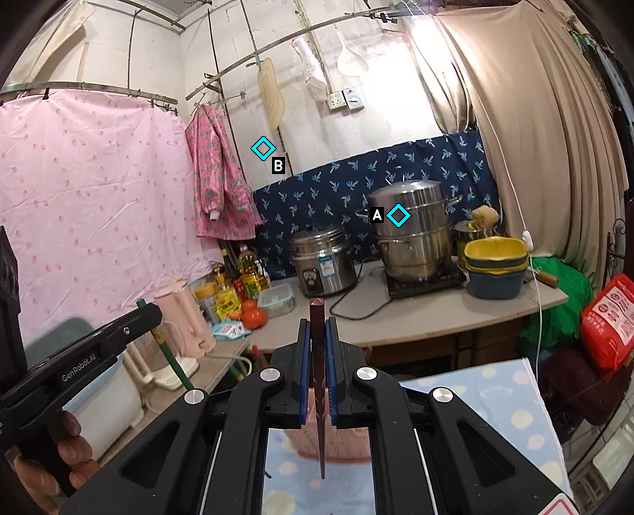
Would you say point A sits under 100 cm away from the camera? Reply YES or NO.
YES
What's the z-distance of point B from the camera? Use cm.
About 122.6 cm.
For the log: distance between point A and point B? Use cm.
89.3 cm or so.
